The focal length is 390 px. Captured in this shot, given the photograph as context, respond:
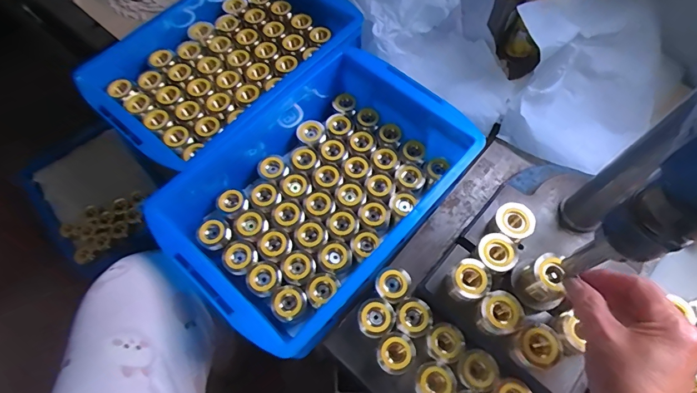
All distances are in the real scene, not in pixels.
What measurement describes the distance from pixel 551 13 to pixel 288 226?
448mm

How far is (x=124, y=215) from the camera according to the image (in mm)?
832

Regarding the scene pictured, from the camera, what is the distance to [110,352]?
380mm

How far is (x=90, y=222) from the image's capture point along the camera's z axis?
81.7 cm

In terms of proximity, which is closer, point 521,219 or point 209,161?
point 521,219

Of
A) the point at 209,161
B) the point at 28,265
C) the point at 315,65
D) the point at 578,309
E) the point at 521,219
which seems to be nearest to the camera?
the point at 578,309

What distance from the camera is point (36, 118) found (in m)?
0.84

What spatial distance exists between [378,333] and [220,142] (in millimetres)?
280

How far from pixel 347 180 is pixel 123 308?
29.3 cm

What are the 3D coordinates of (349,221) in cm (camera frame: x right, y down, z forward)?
(0.1, 3.2, 49.6)

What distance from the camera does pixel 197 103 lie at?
0.53 meters

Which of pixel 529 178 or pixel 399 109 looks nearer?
pixel 529 178

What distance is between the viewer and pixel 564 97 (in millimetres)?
553

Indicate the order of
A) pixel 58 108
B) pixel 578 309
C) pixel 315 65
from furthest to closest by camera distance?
pixel 58 108
pixel 315 65
pixel 578 309

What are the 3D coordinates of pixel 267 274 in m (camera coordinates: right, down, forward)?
(-0.097, 0.093, 0.467)

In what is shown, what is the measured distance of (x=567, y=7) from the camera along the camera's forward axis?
0.52 metres

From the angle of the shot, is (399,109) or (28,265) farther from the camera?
(28,265)

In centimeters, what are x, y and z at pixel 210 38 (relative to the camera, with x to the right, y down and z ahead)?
(-21.0, -24.1, 59.2)

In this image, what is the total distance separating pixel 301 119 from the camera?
1.860 feet

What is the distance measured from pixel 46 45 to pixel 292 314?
68.4cm

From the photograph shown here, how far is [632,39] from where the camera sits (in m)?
0.56

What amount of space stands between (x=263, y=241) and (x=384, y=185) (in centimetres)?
17.3

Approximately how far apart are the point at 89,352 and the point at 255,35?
46.0 centimetres
